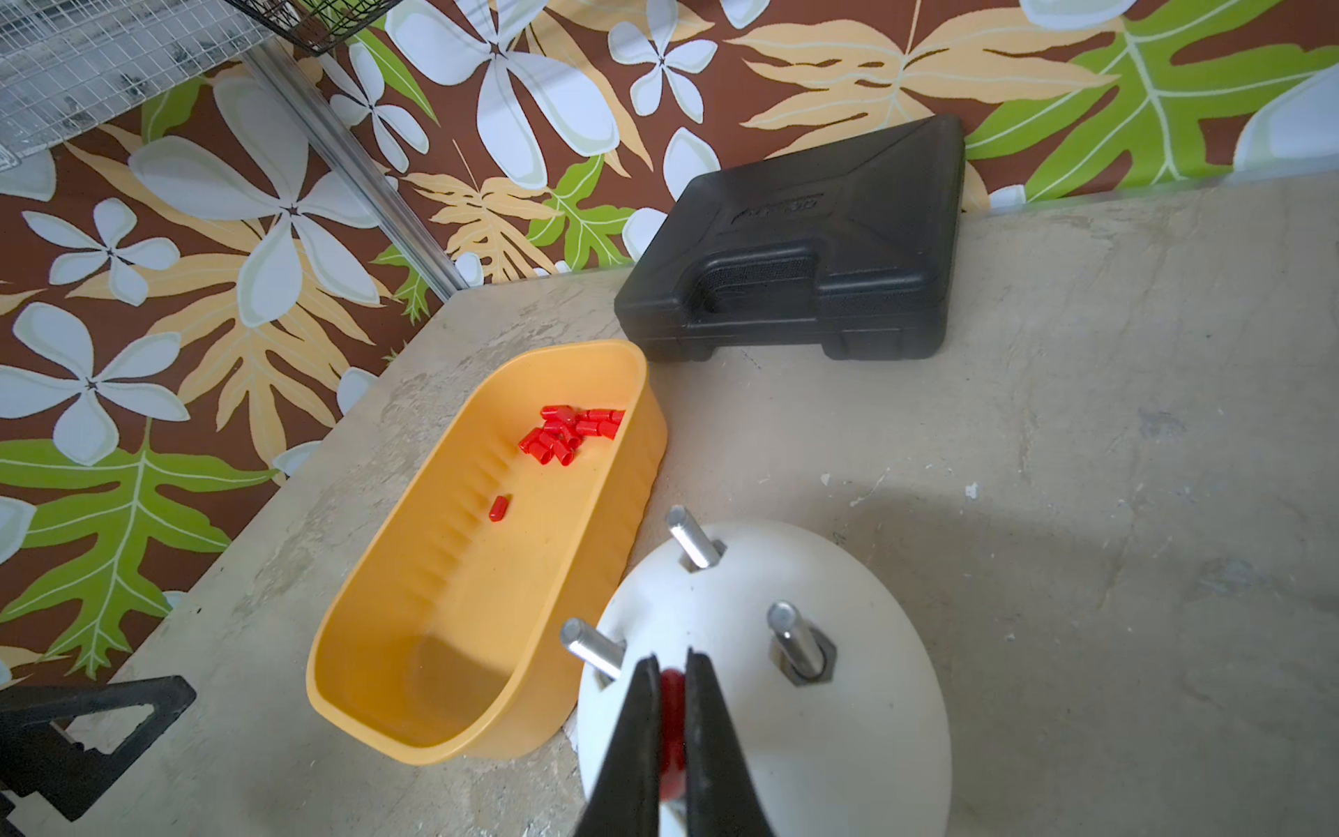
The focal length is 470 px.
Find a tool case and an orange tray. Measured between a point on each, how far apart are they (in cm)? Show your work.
Tool case: at (802, 248), depth ~ 31.0 cm
Orange tray: at (443, 672), depth ~ 29.6 cm
Offset in the image plane ~ 34.3 cm
Depth offset = 31.0 - 29.6 = 1.4 cm
Distance = sqrt(offset in the image plane**2 + depth offset**2) = sqrt(34.3**2 + 1.4**2) = 34.3 cm
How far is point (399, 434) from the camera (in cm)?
52.1
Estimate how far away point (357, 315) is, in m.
0.675
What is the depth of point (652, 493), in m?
0.320
